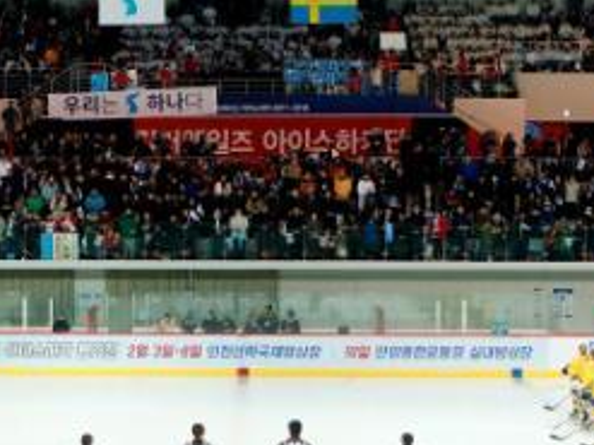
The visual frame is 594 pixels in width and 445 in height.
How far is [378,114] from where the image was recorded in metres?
29.3

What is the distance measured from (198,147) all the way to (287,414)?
10.6 m

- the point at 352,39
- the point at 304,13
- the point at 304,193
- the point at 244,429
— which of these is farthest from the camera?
the point at 352,39

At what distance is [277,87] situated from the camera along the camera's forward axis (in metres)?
29.3

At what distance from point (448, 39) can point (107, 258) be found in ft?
40.4

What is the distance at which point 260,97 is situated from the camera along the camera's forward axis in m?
28.9

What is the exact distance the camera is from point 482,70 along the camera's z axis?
30.9m

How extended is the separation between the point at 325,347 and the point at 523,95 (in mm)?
11141

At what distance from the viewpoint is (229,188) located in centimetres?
2647

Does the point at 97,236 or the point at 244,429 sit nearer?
the point at 244,429

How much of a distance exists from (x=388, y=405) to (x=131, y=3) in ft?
24.9

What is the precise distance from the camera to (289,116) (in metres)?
29.3

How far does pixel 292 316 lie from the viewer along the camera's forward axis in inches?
948

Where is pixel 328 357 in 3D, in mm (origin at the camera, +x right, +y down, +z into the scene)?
(558, 2448, 23143)

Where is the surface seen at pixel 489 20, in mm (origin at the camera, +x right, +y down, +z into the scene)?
(4970, -5245, 33084)

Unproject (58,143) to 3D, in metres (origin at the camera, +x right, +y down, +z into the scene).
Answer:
(-5.47, -1.82, 28.66)

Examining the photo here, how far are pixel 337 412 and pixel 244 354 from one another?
3.61 m

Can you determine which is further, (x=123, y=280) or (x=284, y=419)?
(x=123, y=280)

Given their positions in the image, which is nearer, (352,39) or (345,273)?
(345,273)

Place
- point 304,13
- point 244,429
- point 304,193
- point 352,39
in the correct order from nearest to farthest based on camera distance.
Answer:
point 244,429 → point 304,13 → point 304,193 → point 352,39

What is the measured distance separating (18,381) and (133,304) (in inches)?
104

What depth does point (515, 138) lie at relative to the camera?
30.4 metres

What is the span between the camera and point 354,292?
25.0 metres
